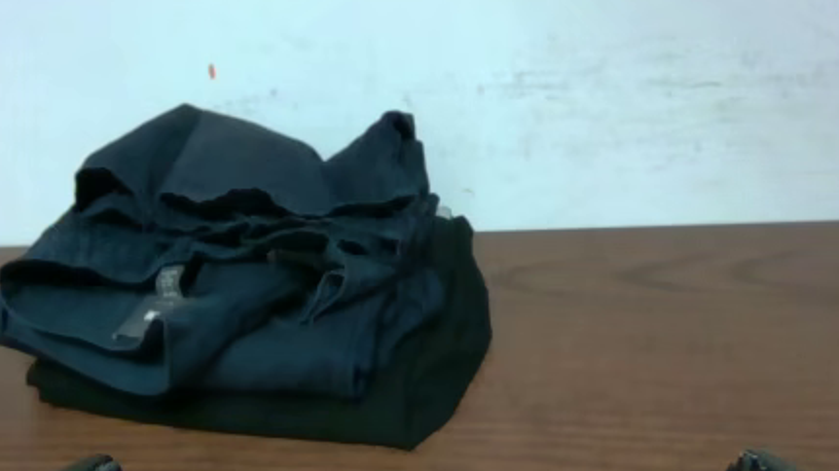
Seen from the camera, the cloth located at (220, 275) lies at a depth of 38 cm.
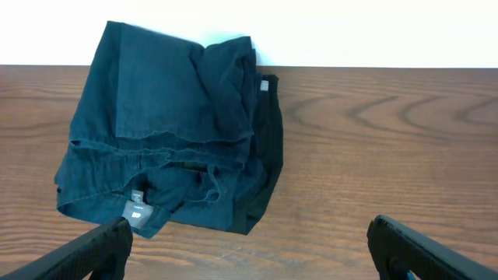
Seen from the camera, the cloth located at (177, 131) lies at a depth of 32 cm.
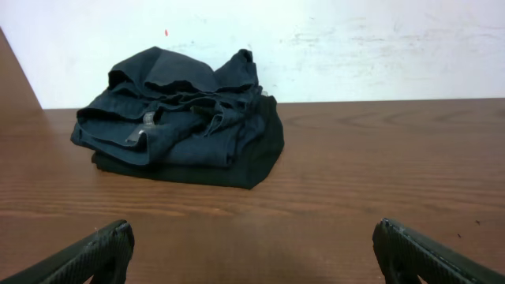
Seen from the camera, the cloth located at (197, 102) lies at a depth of 38 cm.
